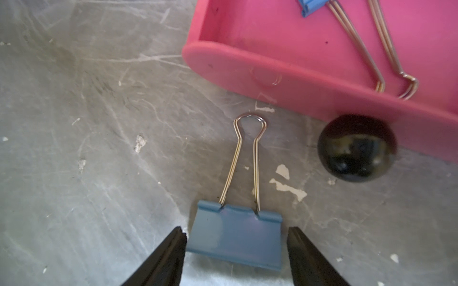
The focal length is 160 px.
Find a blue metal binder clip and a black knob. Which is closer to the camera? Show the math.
Blue metal binder clip: pixel (234, 234), depth ~ 9.3 cm
Black knob: pixel (356, 141), depth ~ 6.9 cm
Depths: 6.9 < 9.3
Answer: black knob
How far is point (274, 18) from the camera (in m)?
0.095
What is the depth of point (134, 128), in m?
0.110
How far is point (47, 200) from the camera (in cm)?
11.3
